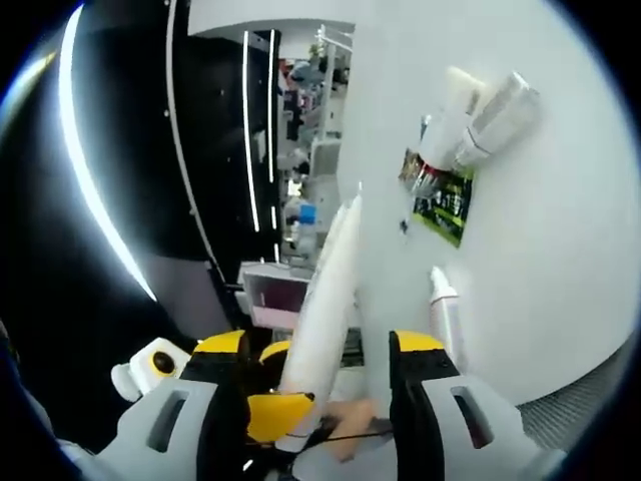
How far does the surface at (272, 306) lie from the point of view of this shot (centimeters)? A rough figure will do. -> ~78 cm
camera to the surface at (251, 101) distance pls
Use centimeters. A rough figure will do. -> ~402 cm
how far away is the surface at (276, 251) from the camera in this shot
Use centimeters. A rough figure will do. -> ~580 cm
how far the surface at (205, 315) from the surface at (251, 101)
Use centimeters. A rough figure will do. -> ~497 cm
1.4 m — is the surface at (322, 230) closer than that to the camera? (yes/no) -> no
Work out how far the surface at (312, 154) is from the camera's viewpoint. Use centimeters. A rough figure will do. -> ~192 cm
